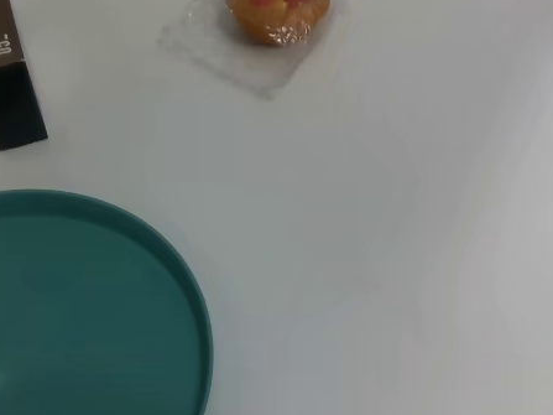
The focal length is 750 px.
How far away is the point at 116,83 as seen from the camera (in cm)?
53.2

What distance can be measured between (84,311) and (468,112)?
28.6cm

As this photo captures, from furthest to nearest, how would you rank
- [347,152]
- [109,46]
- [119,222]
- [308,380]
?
[109,46] → [347,152] → [119,222] → [308,380]

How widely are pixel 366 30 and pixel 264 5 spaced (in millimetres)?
86

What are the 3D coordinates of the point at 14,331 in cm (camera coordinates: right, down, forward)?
(-14.4, 6.8, 40.9)

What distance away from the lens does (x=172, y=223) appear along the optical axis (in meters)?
0.46

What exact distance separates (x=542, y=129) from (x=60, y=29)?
35.1cm

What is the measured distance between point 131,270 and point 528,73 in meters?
0.31

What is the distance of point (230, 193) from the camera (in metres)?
0.47

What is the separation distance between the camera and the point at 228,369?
15.72 inches

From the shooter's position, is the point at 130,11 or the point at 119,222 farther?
the point at 130,11

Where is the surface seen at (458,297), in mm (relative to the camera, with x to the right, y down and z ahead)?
(103, 51, 430)

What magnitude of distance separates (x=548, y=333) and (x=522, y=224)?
74mm

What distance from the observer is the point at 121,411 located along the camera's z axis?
0.38 meters

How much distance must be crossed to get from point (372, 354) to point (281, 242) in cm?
8.9

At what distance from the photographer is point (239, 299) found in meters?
0.43

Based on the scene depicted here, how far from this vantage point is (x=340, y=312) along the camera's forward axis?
16.62 inches

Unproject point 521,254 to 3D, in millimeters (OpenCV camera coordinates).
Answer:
(143, 28, 449)

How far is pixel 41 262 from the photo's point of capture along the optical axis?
435 millimetres

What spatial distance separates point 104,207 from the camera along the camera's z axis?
1.449ft

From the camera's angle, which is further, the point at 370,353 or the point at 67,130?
the point at 67,130

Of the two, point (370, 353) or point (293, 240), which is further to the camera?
point (293, 240)

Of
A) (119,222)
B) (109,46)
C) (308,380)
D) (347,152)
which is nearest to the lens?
(308,380)
